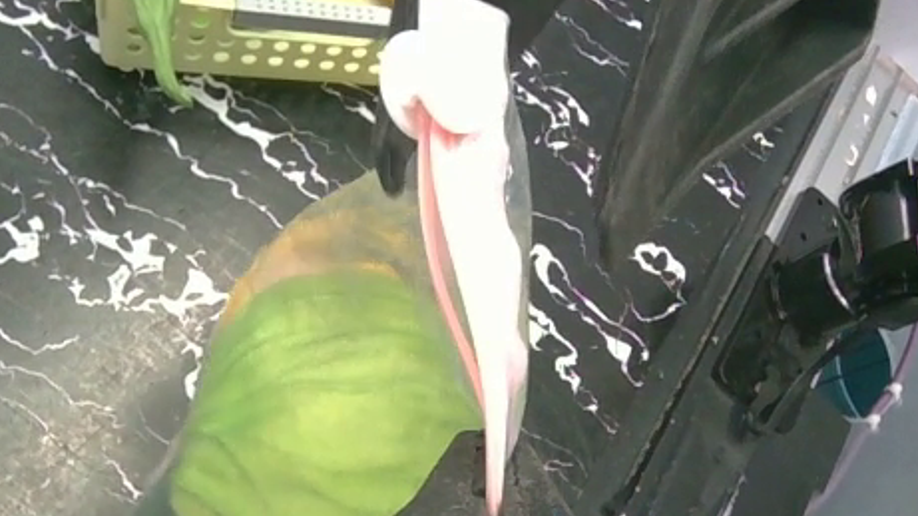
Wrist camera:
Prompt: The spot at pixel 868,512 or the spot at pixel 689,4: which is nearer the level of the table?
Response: It's the spot at pixel 868,512.

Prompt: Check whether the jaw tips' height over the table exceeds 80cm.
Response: No

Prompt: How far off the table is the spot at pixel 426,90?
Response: Its height is 34.6cm.

